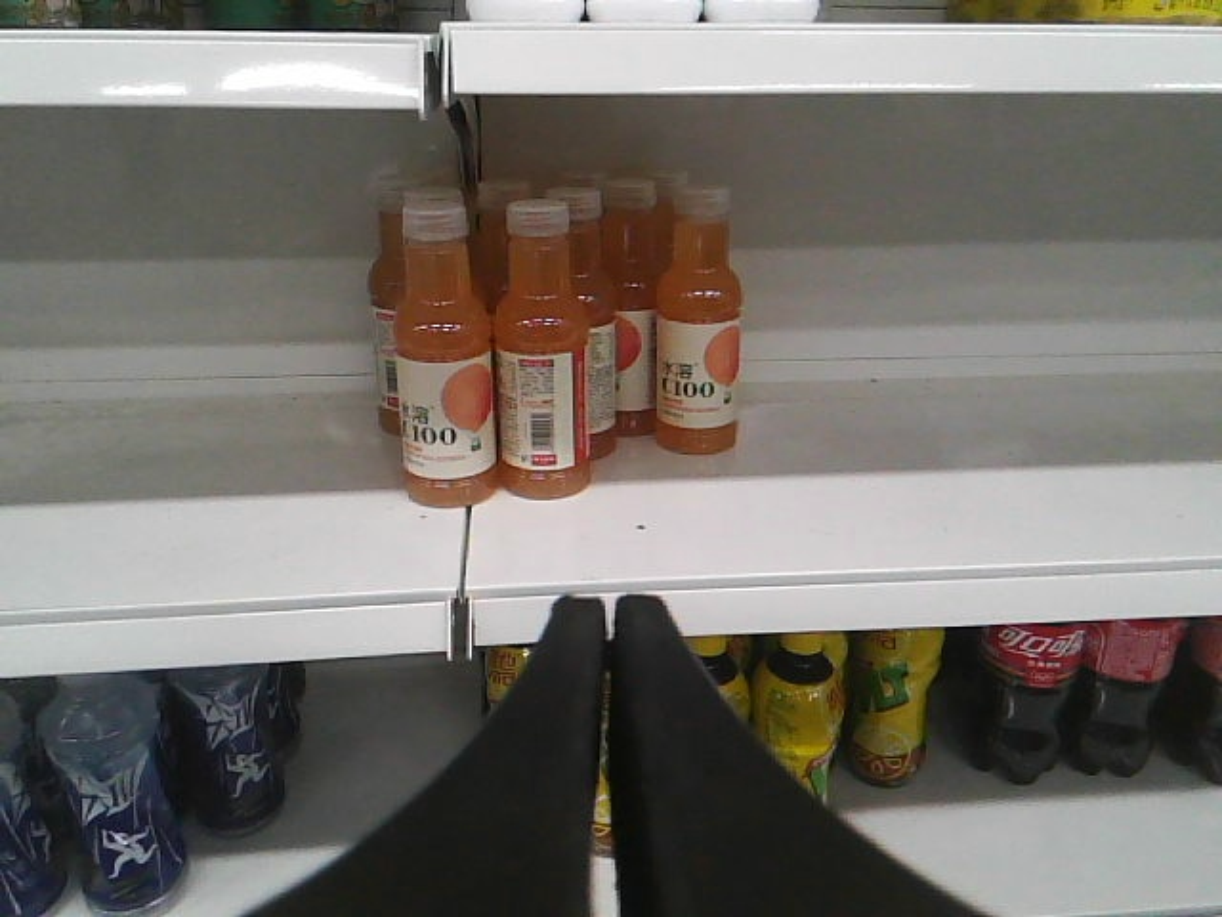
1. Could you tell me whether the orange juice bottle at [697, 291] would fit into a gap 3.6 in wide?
yes
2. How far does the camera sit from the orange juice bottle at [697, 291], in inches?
27.0 in
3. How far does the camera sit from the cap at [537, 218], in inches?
23.5 in
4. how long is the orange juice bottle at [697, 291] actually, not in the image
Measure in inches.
7.7 in
